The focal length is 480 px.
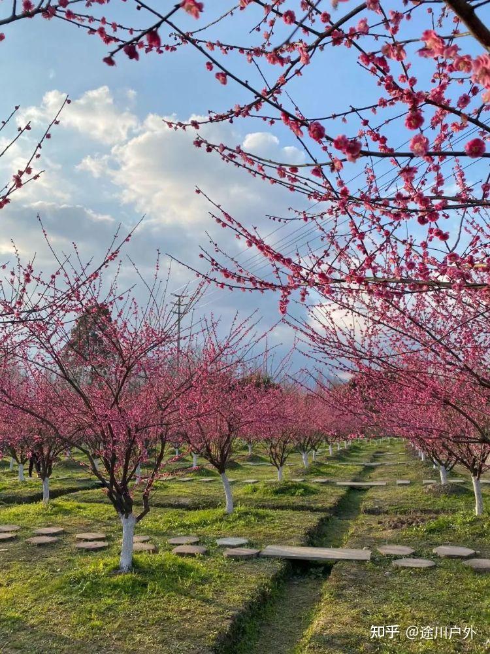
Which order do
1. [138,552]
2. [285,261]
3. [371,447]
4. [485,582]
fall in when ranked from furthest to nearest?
[371,447] > [138,552] > [485,582] > [285,261]

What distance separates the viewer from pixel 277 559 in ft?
23.8

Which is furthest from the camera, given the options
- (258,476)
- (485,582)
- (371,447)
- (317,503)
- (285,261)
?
(371,447)

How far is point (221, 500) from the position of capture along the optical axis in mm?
12219

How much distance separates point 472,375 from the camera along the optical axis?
384cm

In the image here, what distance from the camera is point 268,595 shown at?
6.01 meters

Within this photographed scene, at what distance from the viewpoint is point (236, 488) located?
1485 cm

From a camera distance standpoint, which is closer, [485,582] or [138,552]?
[485,582]

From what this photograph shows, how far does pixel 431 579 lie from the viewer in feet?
20.5

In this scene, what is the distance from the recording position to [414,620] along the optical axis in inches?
196

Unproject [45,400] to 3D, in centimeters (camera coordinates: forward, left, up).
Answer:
(736, 305, -112)

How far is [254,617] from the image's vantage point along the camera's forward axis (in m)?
5.47

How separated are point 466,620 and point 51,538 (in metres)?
6.93

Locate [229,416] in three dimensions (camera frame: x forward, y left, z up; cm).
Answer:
(1077, 34, -199)

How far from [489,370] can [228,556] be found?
15.4 ft

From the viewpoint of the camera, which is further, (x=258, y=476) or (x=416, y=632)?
(x=258, y=476)

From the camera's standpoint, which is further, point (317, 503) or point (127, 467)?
point (317, 503)

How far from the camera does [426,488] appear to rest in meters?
13.1

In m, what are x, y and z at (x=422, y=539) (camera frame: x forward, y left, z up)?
(8.31, -3.06, -3.65)

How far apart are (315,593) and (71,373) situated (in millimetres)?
4555

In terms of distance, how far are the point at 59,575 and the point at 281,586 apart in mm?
3066

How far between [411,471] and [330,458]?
730 cm

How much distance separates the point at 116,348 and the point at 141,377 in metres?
1.30
